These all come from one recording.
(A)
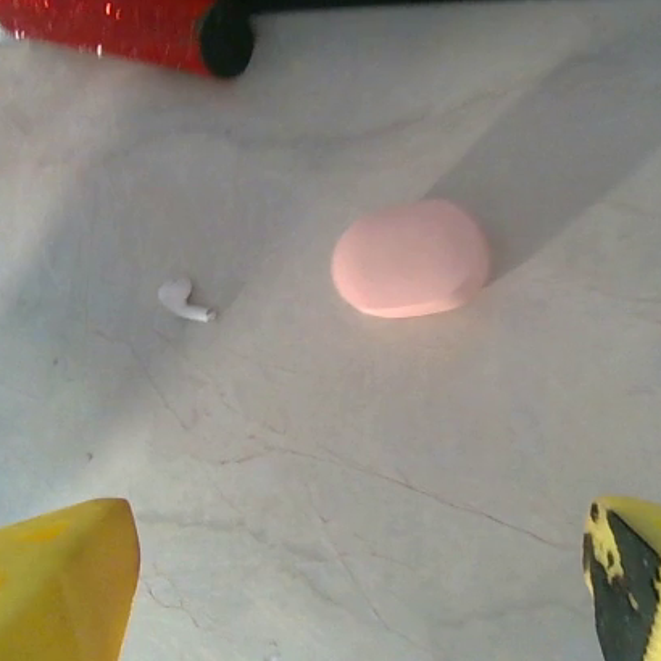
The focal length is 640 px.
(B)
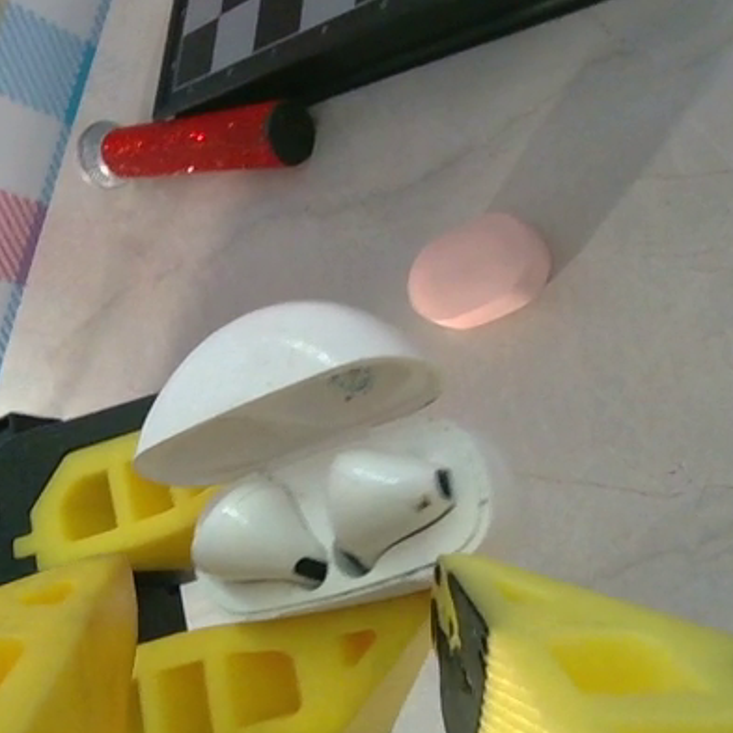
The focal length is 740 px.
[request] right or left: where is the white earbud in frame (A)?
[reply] Left
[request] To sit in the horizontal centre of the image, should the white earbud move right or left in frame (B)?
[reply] Right
